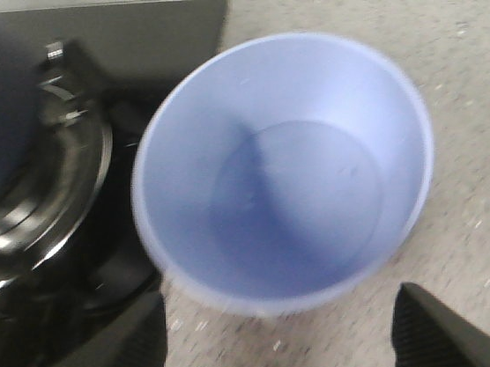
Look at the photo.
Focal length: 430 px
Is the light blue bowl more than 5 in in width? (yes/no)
Yes.
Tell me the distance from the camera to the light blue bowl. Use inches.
10.8
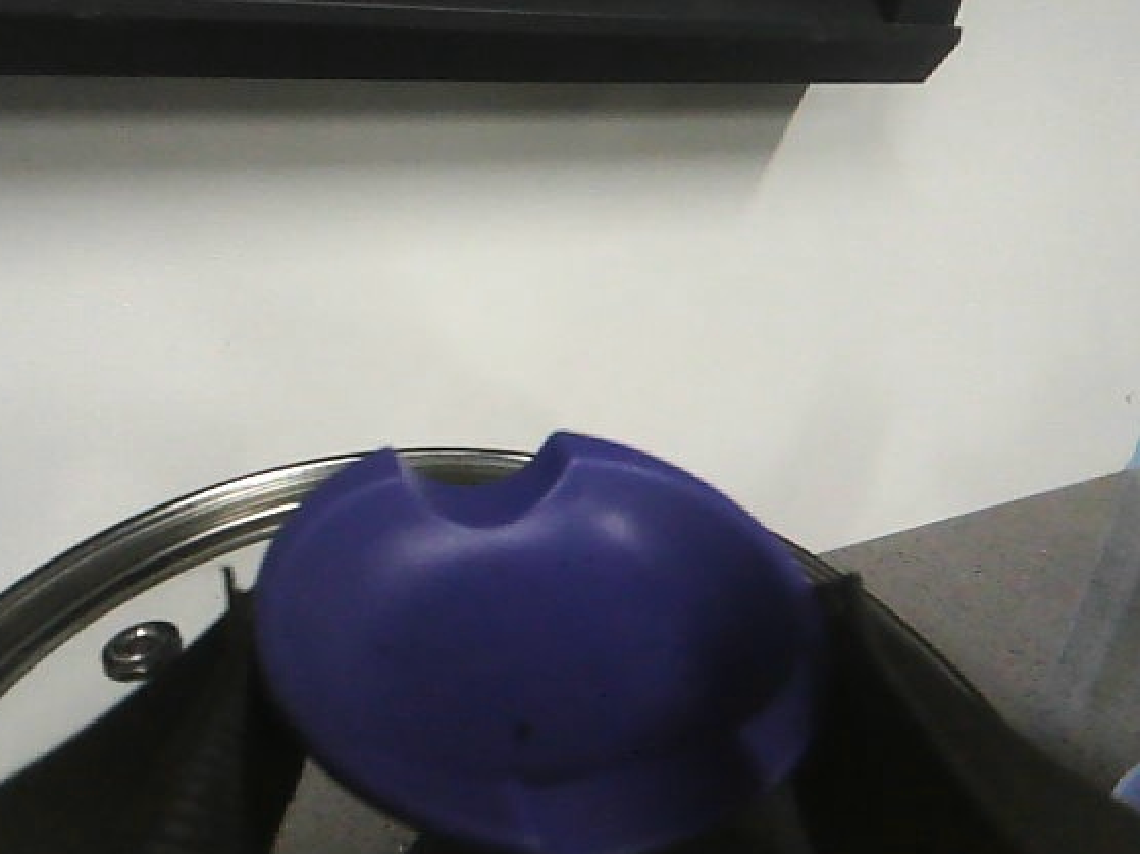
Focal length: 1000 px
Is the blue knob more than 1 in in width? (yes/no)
Yes.
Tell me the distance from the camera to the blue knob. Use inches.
4.3
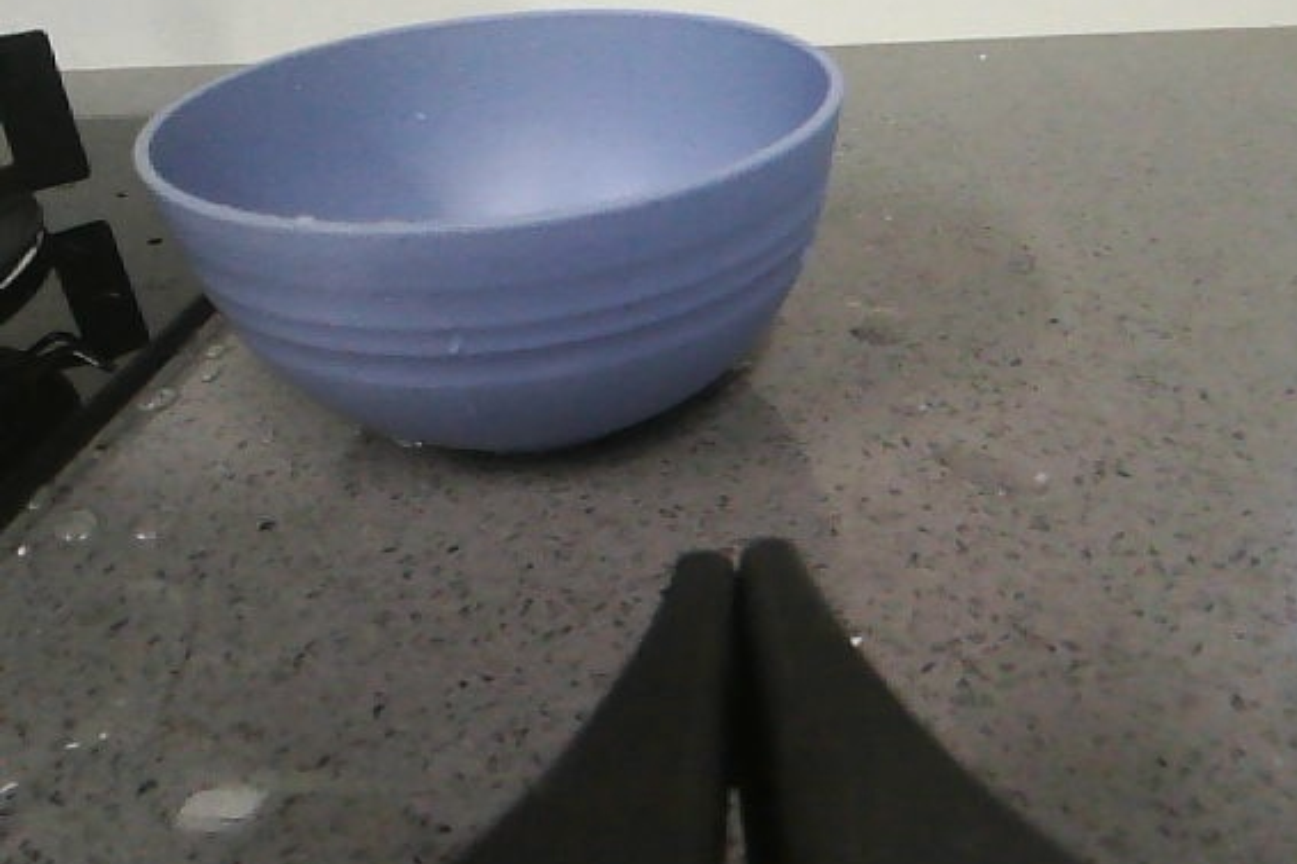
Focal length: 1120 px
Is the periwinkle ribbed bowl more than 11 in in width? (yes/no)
No.
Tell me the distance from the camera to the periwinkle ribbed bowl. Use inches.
7.2
